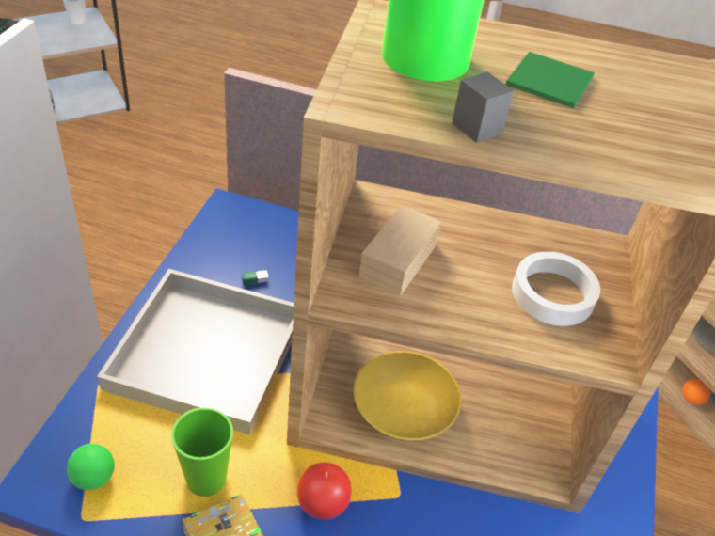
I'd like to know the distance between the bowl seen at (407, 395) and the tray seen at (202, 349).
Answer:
12.3 in
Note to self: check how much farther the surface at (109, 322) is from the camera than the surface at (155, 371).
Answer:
33.8 in
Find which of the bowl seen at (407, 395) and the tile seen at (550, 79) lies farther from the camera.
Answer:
The bowl
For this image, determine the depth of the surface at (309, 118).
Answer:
26.6 in
